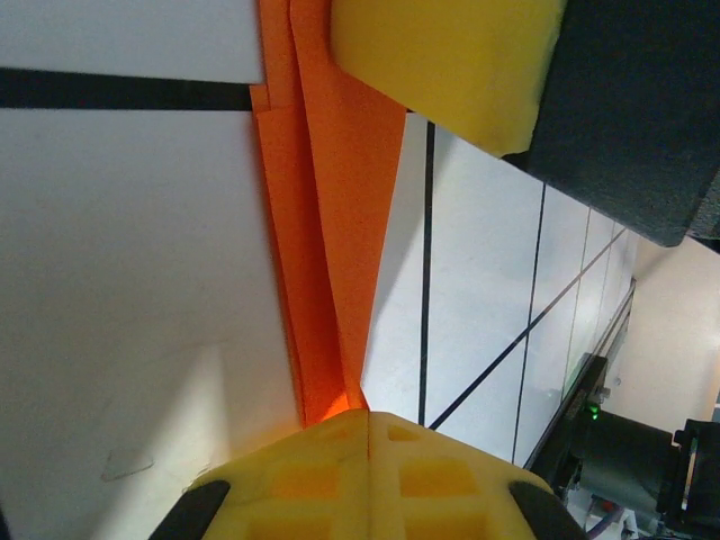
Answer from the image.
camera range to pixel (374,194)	95mm.
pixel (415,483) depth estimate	72mm.
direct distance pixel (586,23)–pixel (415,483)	71mm.
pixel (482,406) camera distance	183mm.
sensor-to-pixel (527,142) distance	64mm.
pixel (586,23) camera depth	56mm.
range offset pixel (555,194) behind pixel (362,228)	114mm.
